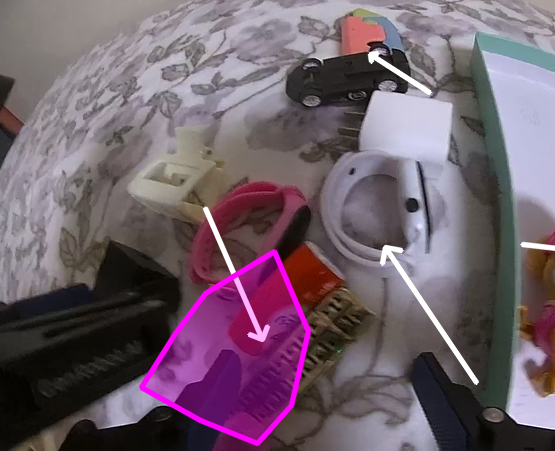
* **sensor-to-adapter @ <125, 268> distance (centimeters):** 14.1
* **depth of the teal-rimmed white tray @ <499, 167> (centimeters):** 10.8
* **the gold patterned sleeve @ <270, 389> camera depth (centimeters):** 10.9
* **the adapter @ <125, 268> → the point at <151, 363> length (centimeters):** 7.7
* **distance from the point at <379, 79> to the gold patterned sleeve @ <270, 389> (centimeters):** 16.4
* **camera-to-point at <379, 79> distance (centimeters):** 14.5
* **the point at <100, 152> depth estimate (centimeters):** 25.4
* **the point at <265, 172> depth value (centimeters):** 17.1
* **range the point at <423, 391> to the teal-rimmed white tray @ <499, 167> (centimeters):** 10.6
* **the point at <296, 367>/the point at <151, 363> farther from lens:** point at <296, 367>
